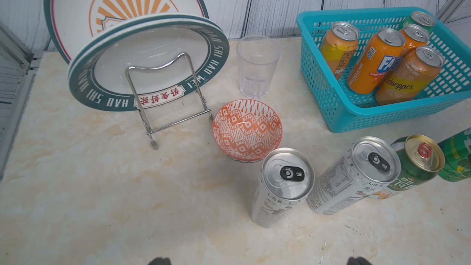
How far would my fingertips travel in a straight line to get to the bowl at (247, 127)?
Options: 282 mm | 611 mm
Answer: 282 mm
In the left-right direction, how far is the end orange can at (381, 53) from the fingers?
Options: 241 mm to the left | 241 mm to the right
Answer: 241 mm to the right
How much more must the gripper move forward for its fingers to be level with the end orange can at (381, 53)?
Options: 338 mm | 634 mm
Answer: 338 mm
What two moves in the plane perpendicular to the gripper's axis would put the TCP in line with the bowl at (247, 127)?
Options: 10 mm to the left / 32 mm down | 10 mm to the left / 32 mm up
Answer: 10 mm to the left / 32 mm down
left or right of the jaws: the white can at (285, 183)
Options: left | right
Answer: right
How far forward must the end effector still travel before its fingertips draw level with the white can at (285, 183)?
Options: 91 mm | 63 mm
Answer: 91 mm
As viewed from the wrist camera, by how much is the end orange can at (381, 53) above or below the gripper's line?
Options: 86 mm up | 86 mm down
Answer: 86 mm up
